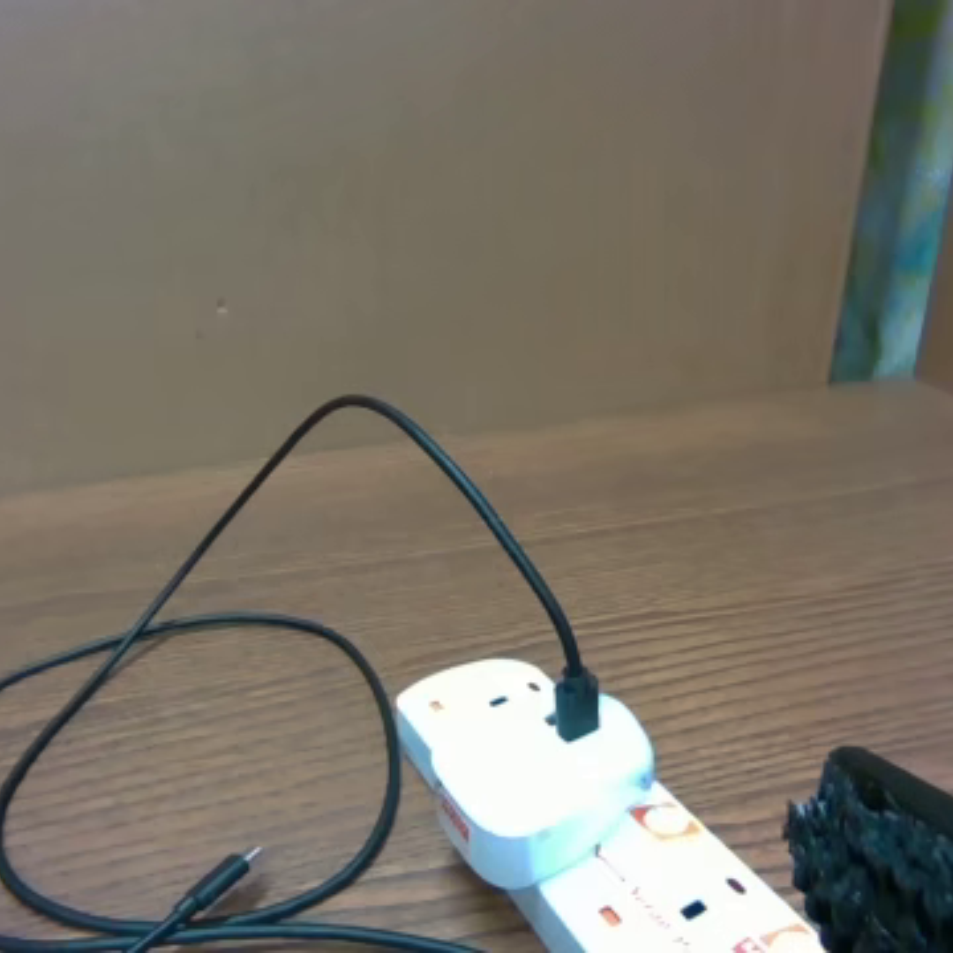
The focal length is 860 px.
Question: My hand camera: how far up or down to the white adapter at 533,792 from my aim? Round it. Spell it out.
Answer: Down thirteen centimetres

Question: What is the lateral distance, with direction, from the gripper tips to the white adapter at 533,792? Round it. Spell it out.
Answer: Right four centimetres

